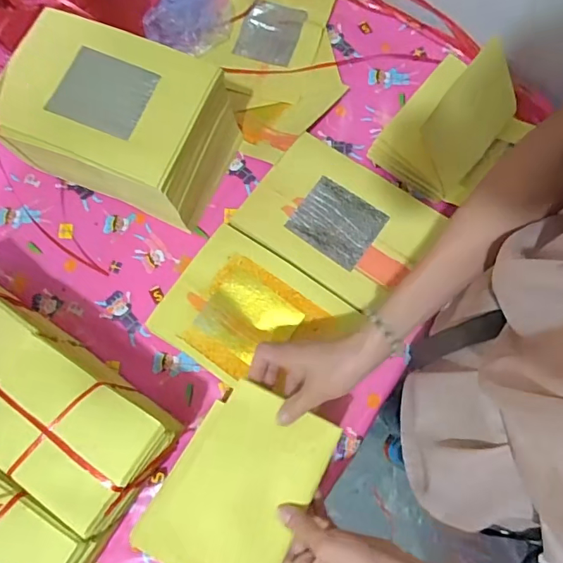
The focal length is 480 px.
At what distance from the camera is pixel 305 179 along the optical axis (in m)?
0.622

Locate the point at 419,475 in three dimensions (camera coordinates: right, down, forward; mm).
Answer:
(139, 195, 480)

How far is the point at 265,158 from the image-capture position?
2.132 feet

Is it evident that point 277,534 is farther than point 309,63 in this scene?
No

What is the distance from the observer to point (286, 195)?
61.9cm

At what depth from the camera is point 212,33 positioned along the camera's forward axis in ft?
2.276

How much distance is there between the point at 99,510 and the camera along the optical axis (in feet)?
1.424

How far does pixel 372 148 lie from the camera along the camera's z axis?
0.636 m

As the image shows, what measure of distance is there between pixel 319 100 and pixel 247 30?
17.0 centimetres

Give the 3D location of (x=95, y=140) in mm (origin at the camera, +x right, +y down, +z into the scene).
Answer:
(-202, -153, 518)

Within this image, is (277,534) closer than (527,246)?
No

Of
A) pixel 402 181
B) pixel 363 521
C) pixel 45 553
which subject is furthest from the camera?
pixel 363 521

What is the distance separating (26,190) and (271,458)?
49.6 centimetres

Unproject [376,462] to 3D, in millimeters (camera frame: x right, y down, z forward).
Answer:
(251, 481, 1268)

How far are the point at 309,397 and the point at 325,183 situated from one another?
0.975 feet

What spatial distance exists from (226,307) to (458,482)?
31.0 centimetres

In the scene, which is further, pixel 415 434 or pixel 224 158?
pixel 224 158

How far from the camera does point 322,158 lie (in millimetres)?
630

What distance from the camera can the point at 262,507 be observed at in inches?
17.43

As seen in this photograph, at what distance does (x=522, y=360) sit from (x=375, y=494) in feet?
3.507

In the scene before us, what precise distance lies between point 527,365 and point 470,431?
15.3cm

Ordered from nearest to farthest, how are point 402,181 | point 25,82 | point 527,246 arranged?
point 527,246, point 25,82, point 402,181

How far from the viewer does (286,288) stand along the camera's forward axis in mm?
584
